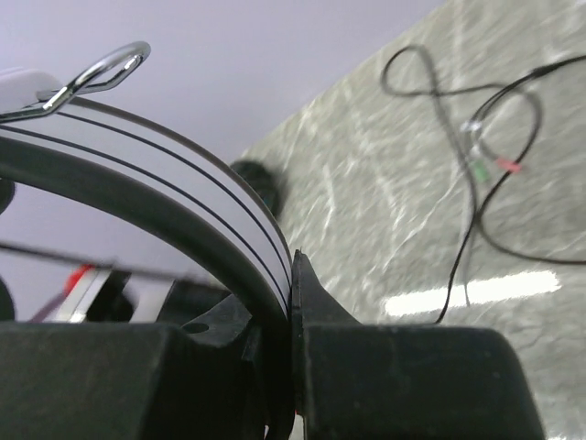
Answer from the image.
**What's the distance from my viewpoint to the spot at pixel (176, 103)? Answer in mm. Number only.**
772

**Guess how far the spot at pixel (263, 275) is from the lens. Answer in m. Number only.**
0.086

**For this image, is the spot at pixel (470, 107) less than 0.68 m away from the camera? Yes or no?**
Yes

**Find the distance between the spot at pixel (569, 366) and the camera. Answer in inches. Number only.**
14.5

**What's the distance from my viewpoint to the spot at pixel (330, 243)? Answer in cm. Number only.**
66.0

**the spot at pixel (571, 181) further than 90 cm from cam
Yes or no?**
No

